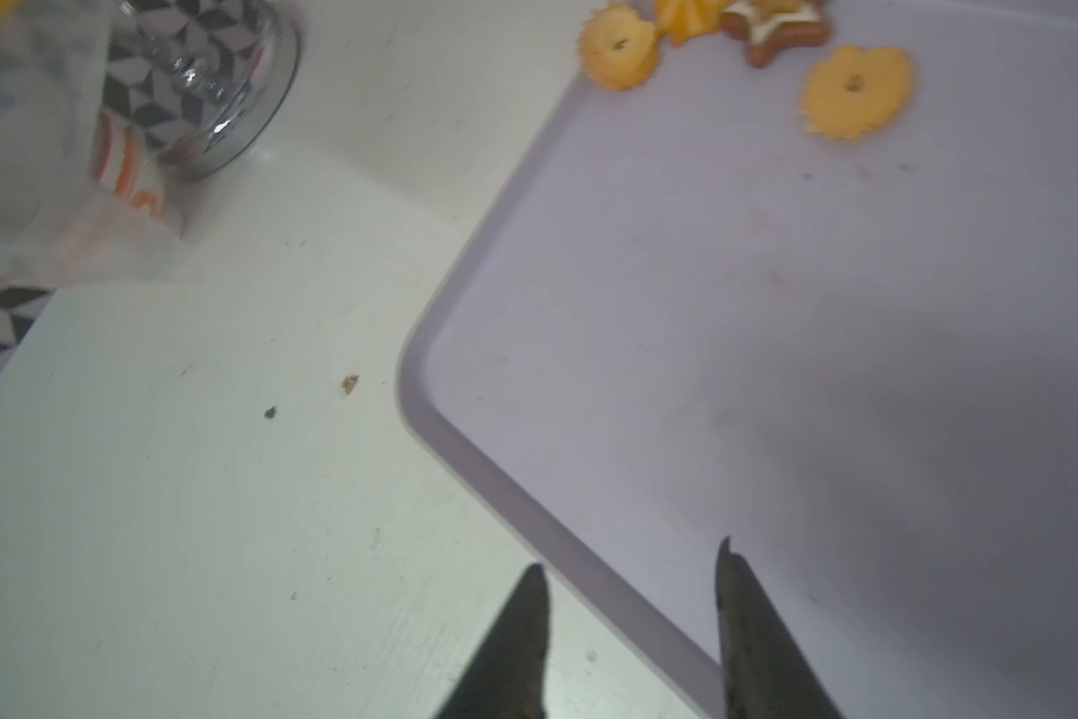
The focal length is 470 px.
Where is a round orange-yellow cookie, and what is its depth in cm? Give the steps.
Location: (860, 85)
Edge pixels: (854, 139), (859, 47)
Span in the image = sqrt((859 - 854)**2 + (139 - 47)**2) = 92 px
Physical span ~ 3.8 cm
Depth = focal length * physical span / span in the image = 470 * 3.8 / 92 = 19.4 cm
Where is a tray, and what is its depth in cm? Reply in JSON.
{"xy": [892, 356], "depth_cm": 16.7}
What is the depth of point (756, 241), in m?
0.20
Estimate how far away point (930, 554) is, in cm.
14.6
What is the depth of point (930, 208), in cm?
17.8
